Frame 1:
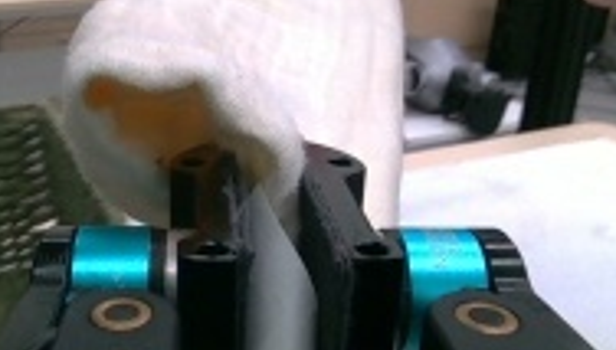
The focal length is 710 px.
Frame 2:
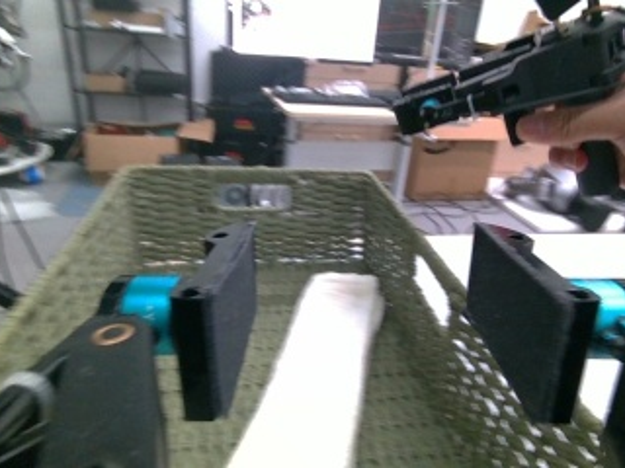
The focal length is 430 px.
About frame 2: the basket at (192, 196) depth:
45.6 cm.
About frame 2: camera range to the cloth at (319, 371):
33.1 cm.
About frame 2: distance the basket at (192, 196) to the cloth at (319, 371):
23.5 cm.
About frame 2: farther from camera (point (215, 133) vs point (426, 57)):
Point (215, 133).
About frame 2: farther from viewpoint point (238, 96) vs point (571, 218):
Point (238, 96).
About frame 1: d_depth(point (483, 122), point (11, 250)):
221.2 cm.
